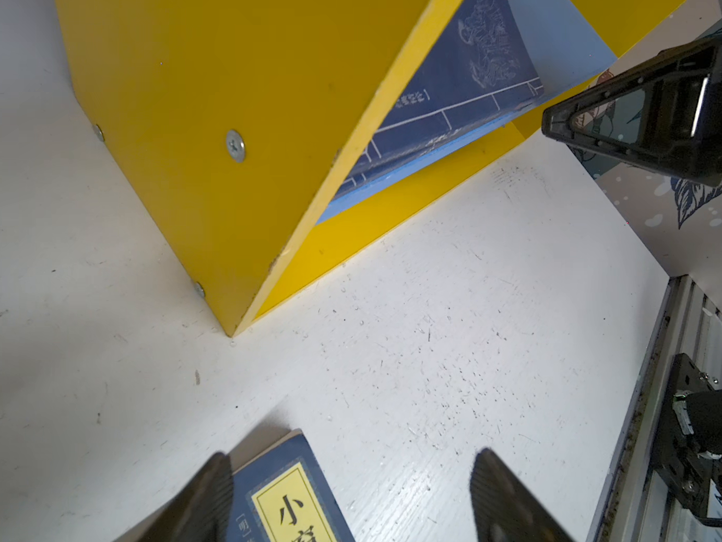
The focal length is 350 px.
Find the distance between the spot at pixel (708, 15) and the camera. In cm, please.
49.4 centimeters

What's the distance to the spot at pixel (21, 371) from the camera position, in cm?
17.9 centimeters

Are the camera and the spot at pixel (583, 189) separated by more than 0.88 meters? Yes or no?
no

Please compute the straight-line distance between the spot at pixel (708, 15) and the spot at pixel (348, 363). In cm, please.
66.8 centimeters

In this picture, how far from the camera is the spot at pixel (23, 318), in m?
0.187 meters

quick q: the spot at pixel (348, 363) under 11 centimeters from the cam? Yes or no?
no

